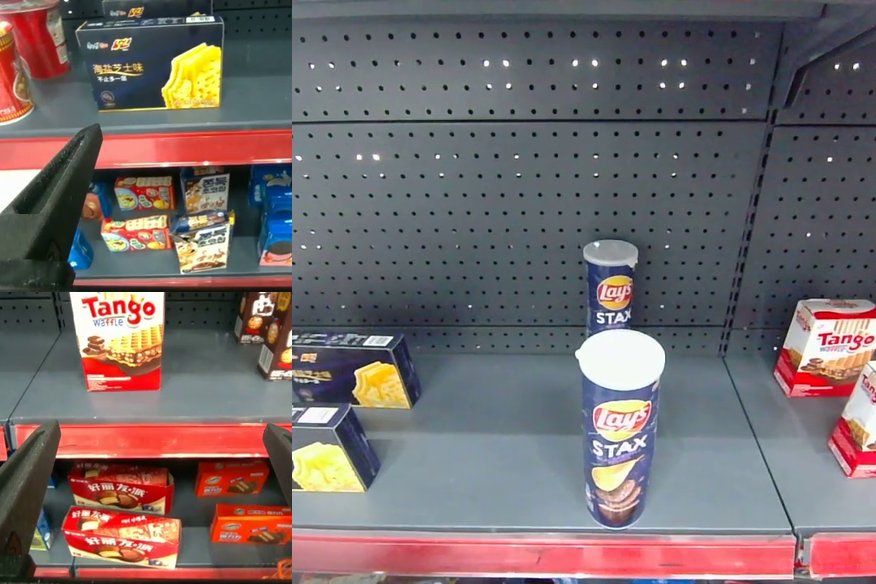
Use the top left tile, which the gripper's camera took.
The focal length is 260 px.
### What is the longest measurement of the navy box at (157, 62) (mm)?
167 mm.

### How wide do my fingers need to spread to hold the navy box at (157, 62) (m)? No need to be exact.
0.11 m.

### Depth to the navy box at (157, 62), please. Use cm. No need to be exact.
32 cm.

